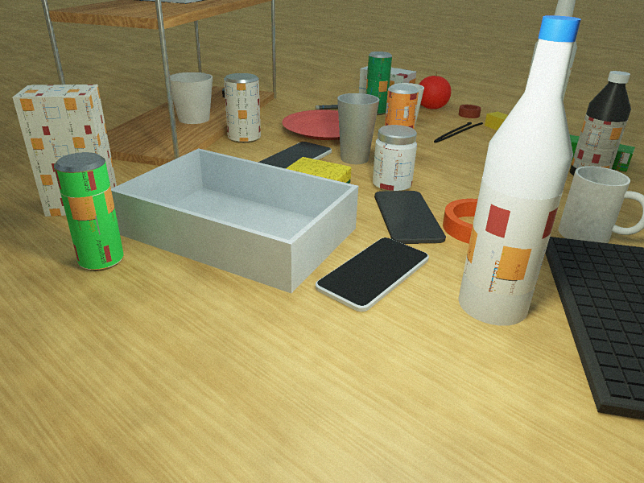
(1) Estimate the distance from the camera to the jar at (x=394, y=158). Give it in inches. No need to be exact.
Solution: about 32 inches
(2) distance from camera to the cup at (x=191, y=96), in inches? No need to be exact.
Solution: about 41 inches
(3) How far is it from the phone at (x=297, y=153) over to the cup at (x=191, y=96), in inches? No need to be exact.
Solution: about 10 inches
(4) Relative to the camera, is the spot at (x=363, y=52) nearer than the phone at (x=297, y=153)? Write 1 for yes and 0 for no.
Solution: 0
